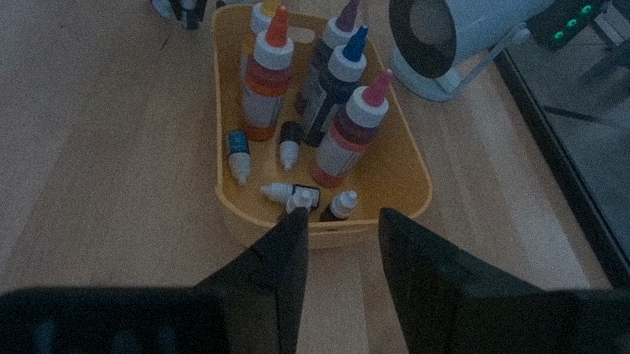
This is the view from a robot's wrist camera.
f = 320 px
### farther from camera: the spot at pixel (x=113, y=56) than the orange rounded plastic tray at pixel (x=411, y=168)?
Yep

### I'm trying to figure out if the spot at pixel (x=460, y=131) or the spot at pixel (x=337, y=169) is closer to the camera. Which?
the spot at pixel (x=337, y=169)

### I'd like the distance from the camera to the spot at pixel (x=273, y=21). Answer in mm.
It's 213 millimetres away.

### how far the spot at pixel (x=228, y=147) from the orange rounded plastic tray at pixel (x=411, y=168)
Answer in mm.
Looks like 149 millimetres.

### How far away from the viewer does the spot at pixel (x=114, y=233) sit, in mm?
Maybe 221 millimetres.

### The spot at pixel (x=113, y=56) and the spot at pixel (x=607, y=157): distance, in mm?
Best guess: 3121 millimetres.

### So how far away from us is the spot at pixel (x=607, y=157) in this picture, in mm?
About 2343 millimetres from the camera.

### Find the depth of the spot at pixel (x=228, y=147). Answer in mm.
271 millimetres from the camera.

